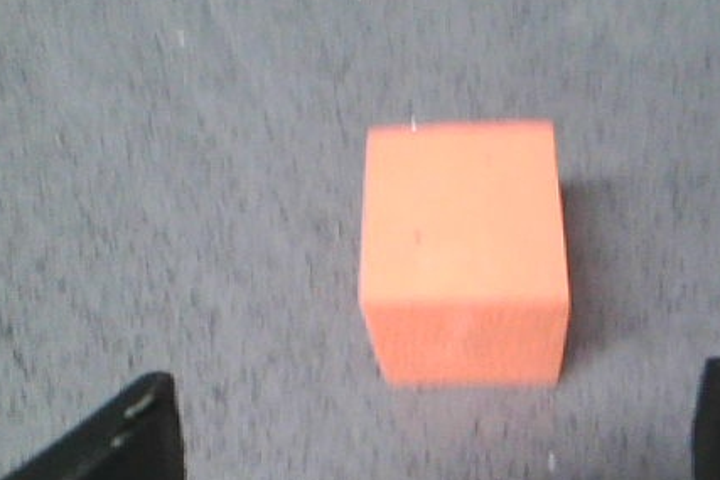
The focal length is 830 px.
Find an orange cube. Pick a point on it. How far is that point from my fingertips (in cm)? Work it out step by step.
Where the fingertips would meet: pixel (455, 428), depth ≈ 11.7 cm
Orange cube: pixel (464, 295), depth ≈ 23.4 cm
Ahead = object depth - fingertip depth = 23.4 - 11.7 = 11.7 cm
Right of the fingertips ≈ 0.5 cm
Down from the fingertips ≈ -0.5 cm
Distance = √(ahead² + right² + down²) = √(11.7² + 0.5² + (-0.5)²) = 11.7 cm
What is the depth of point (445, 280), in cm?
23.7
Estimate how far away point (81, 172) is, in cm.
34.6
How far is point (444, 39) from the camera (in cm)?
37.6
